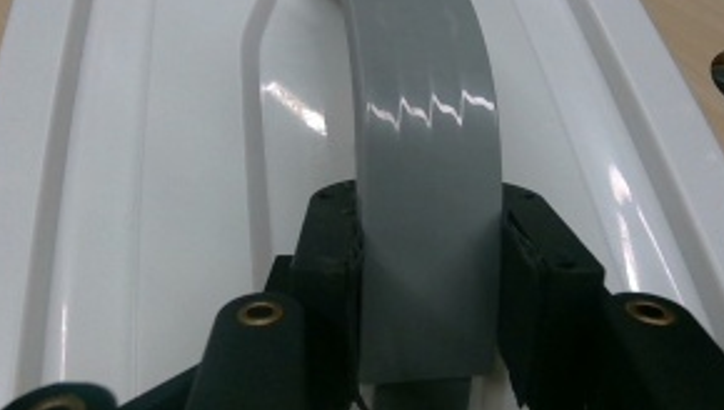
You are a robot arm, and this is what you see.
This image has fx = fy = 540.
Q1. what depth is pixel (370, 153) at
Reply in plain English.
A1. About 93 millimetres from the camera.

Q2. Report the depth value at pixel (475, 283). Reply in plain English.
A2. The depth is 94 millimetres.

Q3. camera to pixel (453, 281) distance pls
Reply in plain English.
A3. I'd say 93 millimetres.

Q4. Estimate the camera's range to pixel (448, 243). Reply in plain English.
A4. I'd say 93 millimetres.

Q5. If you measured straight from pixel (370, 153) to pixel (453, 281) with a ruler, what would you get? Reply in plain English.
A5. Around 26 millimetres.

